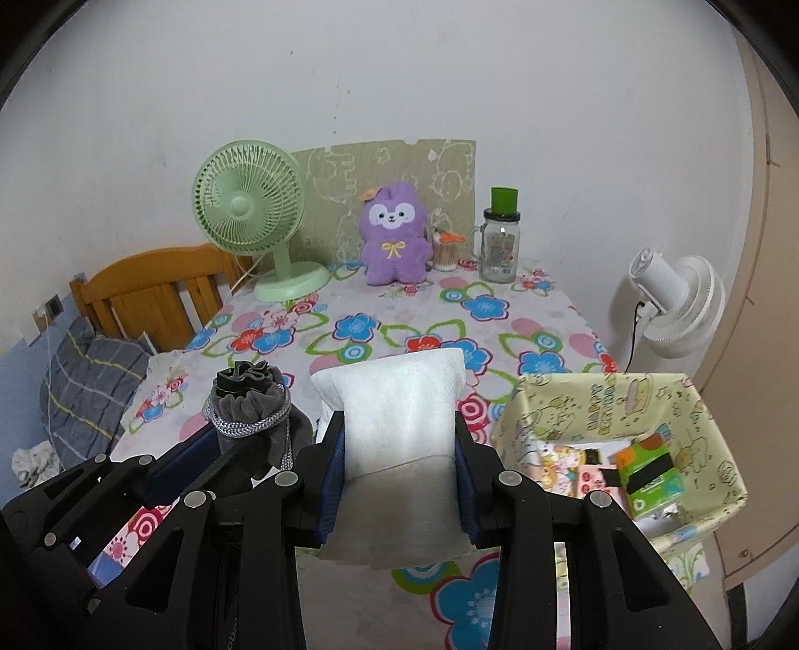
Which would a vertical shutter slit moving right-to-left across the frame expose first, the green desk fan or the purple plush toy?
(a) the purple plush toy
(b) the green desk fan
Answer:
a
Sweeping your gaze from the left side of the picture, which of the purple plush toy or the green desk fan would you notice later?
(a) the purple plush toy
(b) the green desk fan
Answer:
a
